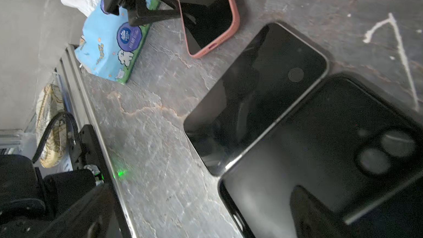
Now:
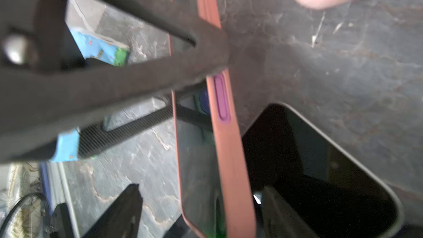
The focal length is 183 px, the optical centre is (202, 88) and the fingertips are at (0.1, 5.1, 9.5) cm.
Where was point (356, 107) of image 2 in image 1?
[315, 23]
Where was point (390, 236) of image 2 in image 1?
[322, 77]
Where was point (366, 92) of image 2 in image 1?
[321, 15]
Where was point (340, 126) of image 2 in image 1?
[305, 35]
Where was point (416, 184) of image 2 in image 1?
[339, 57]
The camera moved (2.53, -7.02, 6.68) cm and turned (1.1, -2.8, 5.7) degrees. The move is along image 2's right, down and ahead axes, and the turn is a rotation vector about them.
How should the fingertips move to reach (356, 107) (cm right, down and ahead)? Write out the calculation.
Same point in image 1: (315, 23)
Lens distortion: small, but non-square pixels can throw off triangulation
Estimated depth ~ 9.3 cm
Right of the camera = (x - centre x) * depth / focal length = (356 - 202) * 9.3 / 183 = 7.8 cm
Down from the camera = (y - centre y) * depth / focal length = (107 - 88) * 9.3 / 183 = 1.0 cm
From the fingertips = (right, down, depth) - fingertips = (7.8, 1.0, 9.3) - (0.1, 5.1, 9.5) = (7.7, -4.1, -0.2) cm
Would closing now pinch that exact spot? no
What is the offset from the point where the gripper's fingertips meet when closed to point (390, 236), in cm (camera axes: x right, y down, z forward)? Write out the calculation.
Same point in image 1: (322, 77)
Lens distortion: small
With the camera's turn undone = (322, 77) rotated by (-1.1, 2.8, -5.7) degrees = (333, 68)
Parallax in y = 68 - 236 = -168 px
Pixels from centre = 68 - 88 = -20 px
Depth = (focal length * move down - pixels from centre * move ahead) / parallax = (183 * (-7.02) - (-20) * 6.68) / (-168) = (-1284.66 - (-133.6)) / (-168) = -1151.06 / (-168) = 6.9 cm
Right of the camera ~ 7.2 cm
Down from the camera ~ 5.1 cm
From the fingertips = (right, down, depth) - fingertips = (7.2, 5.1, 6.9) - (0.1, 5.1, 9.5) = (7.1, 0.0, -2.6) cm
Would closing now pinch that exact spot? no
